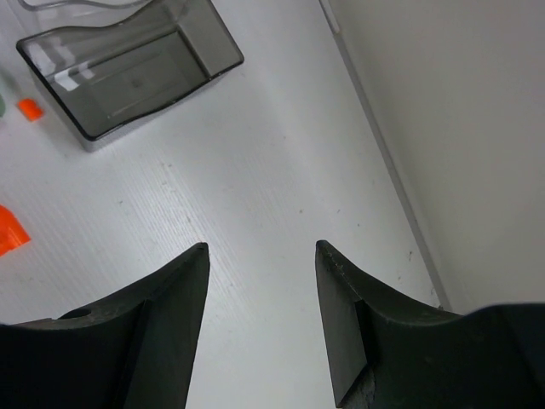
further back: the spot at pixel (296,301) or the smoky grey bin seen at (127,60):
the spot at pixel (296,301)
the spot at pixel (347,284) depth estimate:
9.4 cm
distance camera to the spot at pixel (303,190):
41.9 cm
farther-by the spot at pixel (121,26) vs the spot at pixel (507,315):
28.9 cm
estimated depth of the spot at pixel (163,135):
33.7 cm
